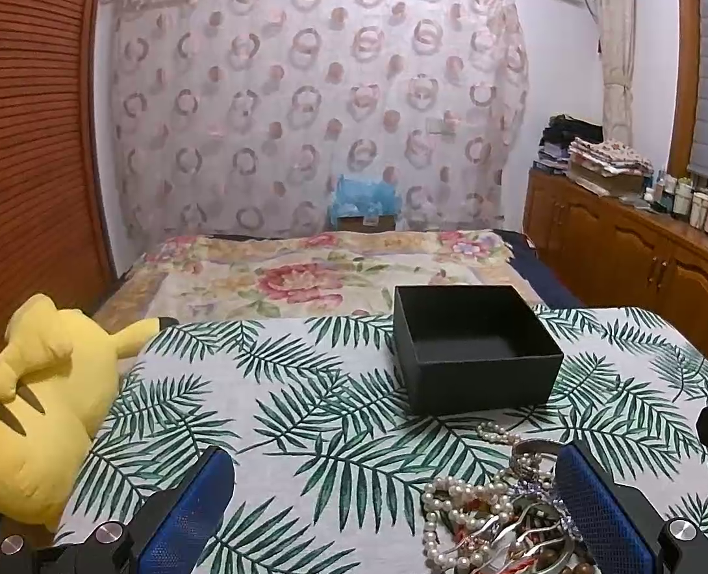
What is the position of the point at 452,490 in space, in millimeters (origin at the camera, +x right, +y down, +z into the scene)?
(61, 129, 226)

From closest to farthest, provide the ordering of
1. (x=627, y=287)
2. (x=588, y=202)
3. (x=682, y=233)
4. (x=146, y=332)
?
(x=146, y=332), (x=682, y=233), (x=627, y=287), (x=588, y=202)

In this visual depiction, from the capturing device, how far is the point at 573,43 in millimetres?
1806

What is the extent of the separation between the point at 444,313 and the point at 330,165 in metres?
1.84

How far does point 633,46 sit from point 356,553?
2516 mm

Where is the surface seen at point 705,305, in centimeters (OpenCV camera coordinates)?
(118.9, 1.9, 97.2)

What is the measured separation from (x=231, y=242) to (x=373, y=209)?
2.780ft

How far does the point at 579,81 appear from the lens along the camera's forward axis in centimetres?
190.4

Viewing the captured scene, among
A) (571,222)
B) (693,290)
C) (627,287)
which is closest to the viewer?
(693,290)

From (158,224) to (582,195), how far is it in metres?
2.27

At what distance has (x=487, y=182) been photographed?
2.16 metres

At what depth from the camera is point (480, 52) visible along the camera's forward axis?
1.85m

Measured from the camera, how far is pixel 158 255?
1.35 meters

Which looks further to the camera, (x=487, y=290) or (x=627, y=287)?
(x=627, y=287)

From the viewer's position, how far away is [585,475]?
0.08 meters

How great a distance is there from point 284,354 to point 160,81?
207.2cm

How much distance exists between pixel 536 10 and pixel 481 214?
52.98 inches

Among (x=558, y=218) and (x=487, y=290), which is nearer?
(x=487, y=290)

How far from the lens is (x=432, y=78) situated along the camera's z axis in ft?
6.32

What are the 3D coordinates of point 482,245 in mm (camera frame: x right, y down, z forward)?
(495, -168, 1492)

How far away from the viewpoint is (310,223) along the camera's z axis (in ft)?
7.26

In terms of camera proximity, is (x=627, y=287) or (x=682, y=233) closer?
(x=682, y=233)

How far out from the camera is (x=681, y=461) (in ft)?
0.78
